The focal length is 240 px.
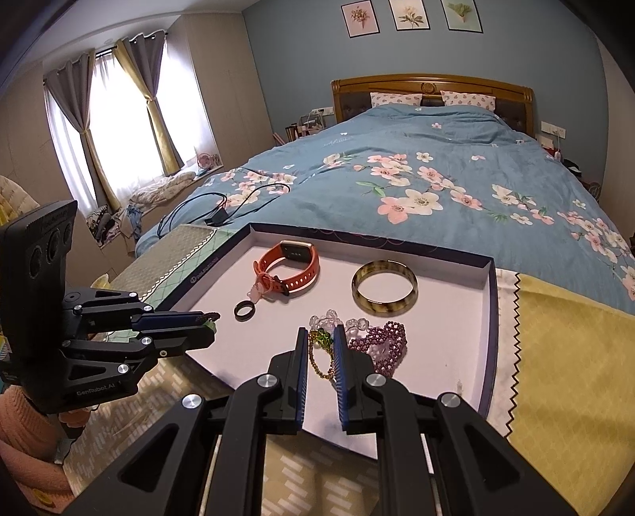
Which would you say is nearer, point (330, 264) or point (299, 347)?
point (299, 347)

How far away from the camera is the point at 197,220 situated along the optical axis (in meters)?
0.721

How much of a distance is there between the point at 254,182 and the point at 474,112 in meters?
1.549

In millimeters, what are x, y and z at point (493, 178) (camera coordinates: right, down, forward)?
(579, -319, 607)

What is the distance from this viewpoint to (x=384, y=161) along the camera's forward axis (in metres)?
0.639

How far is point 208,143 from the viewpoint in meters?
2.081

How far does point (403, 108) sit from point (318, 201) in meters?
1.556

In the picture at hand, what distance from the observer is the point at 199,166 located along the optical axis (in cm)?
220.2

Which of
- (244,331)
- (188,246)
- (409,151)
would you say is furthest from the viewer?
(409,151)

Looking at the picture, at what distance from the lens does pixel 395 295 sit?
0.708 ft

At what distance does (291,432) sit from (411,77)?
230.2 centimetres

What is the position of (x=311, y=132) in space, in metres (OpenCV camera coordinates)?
(-0.071, -1.434, 2.163)

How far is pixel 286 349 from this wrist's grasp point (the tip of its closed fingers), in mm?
77

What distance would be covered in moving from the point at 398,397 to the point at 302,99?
281.8 centimetres

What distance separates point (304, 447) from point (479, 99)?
207.6cm

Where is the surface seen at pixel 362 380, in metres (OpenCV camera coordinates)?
(0.016, 0.038, 0.082)

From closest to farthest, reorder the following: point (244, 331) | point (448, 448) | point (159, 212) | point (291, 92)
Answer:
point (448, 448) → point (244, 331) → point (159, 212) → point (291, 92)

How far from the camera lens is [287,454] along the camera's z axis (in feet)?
0.428

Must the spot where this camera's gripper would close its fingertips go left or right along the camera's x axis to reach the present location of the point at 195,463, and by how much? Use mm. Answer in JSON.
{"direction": "left", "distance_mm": 36}

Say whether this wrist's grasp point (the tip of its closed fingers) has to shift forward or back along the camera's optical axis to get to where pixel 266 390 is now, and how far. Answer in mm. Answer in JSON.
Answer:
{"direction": "back", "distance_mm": 55}

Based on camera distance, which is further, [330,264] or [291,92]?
[291,92]

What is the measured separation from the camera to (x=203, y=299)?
0.868 ft

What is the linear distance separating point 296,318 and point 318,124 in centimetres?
253.9

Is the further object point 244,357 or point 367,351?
point 244,357

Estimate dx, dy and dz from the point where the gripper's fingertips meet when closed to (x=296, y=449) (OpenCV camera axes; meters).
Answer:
(-0.016, 0.080, 0.003)

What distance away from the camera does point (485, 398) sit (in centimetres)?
10.7

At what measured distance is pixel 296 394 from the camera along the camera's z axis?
3.02 inches
